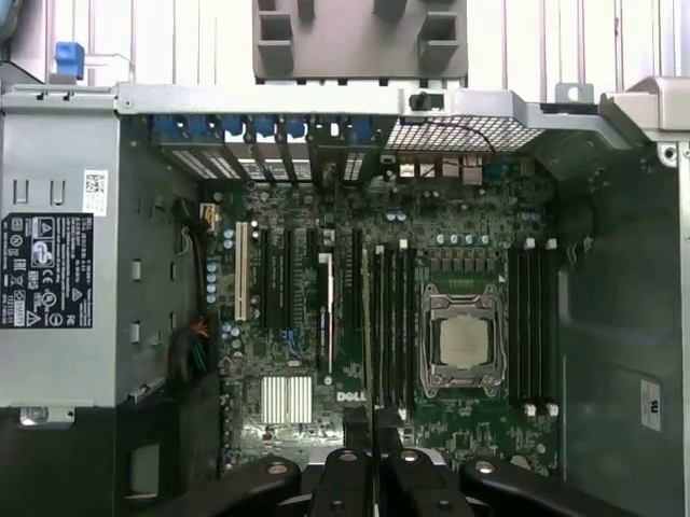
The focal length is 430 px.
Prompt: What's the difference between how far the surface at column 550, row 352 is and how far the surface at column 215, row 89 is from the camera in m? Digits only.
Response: 0.154

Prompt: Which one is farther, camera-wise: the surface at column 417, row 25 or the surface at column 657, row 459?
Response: surface at column 417, row 25

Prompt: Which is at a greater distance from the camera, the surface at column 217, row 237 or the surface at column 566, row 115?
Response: surface at column 217, row 237

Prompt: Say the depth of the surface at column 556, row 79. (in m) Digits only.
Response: 0.422

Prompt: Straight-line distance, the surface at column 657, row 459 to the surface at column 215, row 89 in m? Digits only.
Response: 0.357

